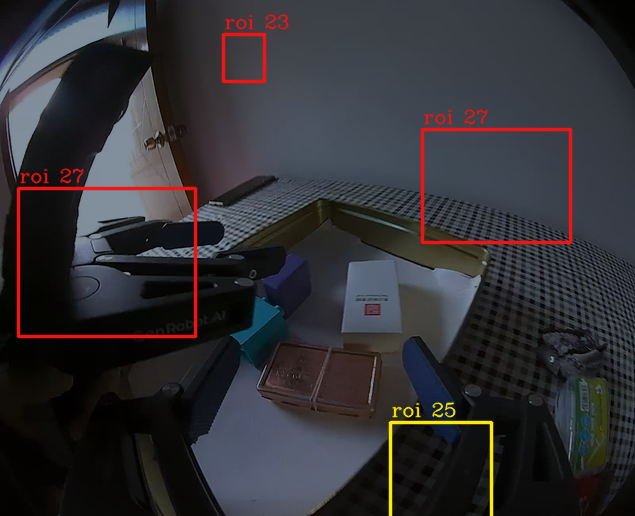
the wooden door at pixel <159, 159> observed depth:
70 cm
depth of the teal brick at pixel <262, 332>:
16 cm
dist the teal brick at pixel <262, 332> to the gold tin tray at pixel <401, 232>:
16 cm
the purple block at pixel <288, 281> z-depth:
19 cm
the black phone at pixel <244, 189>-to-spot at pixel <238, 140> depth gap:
9 cm
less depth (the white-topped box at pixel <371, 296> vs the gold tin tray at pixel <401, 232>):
the white-topped box
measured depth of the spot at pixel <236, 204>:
46 cm
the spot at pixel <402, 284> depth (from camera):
21 cm
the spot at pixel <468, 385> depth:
7 cm
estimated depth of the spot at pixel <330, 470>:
10 cm
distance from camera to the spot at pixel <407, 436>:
12 cm
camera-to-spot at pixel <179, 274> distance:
9 cm
